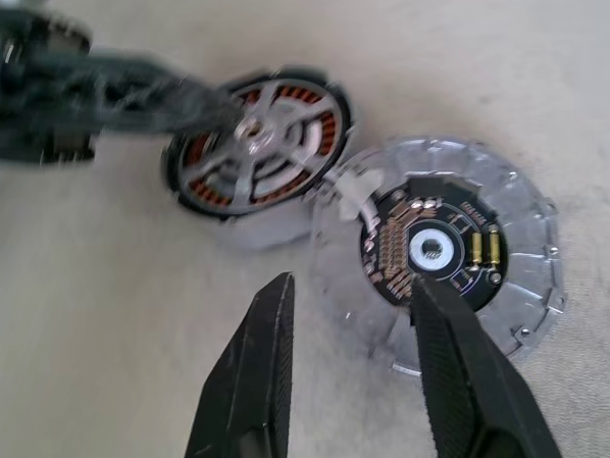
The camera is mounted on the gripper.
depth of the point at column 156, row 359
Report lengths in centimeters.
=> I'd estimate 18.1 cm.
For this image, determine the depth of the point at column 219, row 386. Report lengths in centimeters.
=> Around 6.8 cm.
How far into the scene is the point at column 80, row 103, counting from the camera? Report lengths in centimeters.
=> 13.8 cm from the camera.
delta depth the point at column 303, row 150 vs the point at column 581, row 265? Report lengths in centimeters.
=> 3.1 cm.
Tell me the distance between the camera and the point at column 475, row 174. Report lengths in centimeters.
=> Its depth is about 15.5 cm.
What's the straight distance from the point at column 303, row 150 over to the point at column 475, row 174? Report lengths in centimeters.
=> Around 7.3 cm.
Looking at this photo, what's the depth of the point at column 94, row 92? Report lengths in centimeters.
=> The camera is 13.8 cm from the point at column 94, row 92.
